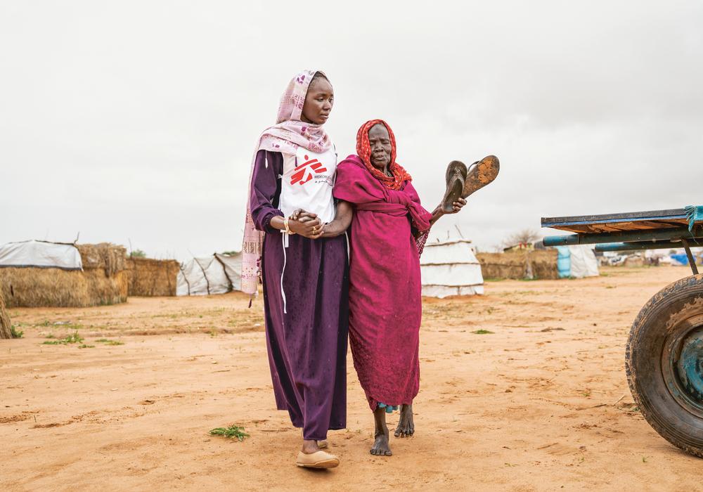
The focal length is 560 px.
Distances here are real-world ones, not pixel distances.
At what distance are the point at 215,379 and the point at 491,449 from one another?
9.49ft

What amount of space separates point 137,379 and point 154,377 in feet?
0.47

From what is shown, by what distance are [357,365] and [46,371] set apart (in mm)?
3847

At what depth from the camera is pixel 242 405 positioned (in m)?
3.87

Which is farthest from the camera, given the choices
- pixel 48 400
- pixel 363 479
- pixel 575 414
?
pixel 48 400

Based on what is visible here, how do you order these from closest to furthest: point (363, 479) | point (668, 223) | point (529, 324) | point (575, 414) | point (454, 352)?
1. point (363, 479)
2. point (668, 223)
3. point (575, 414)
4. point (454, 352)
5. point (529, 324)

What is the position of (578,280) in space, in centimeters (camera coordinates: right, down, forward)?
(1072, 164, 2619)

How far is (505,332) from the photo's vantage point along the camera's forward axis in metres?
8.33

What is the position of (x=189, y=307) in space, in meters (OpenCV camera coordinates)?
(-4.86, 1.84, 16.64)

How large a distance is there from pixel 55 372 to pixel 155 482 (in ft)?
11.4

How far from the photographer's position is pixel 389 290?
279cm

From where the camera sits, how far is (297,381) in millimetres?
2680

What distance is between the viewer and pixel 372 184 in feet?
9.30

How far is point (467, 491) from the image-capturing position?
2225 millimetres

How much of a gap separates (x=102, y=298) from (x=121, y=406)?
1590 cm

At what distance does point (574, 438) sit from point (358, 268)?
4.69ft

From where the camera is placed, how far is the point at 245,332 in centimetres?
919

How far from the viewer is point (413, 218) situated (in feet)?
9.72

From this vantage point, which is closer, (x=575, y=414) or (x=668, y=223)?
(x=668, y=223)

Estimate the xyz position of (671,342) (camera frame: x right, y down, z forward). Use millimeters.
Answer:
(1493, 451, 2590)

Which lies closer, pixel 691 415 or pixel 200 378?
pixel 691 415

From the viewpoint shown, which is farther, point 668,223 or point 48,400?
point 48,400

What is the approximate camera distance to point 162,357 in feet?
20.6
